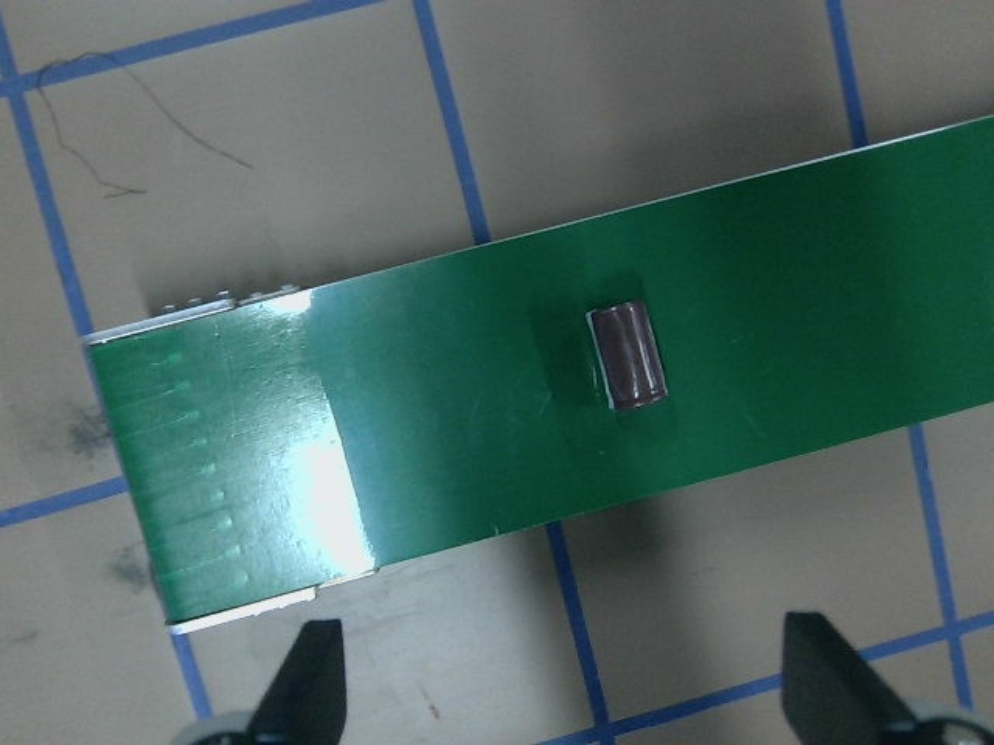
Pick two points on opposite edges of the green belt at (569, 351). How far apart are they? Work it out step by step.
Actual size: about 15.0 cm
Opposite edges: (540, 231), (608, 505)
Size in the image = sqrt((608 - 540)^2 + (505 - 231)^2) = 282 px
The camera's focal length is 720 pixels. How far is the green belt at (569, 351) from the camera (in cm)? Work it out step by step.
Distance = focal length * actual size / size in the image = 720 * 15.0 / 282 = 38.3 cm
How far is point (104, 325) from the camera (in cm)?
43.1
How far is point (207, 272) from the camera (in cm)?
43.1
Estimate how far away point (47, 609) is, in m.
0.44
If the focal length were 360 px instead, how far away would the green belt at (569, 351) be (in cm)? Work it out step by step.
Distance = focal length * actual size / size in the image = 360 * 15.0 / 282 = 19.1 cm
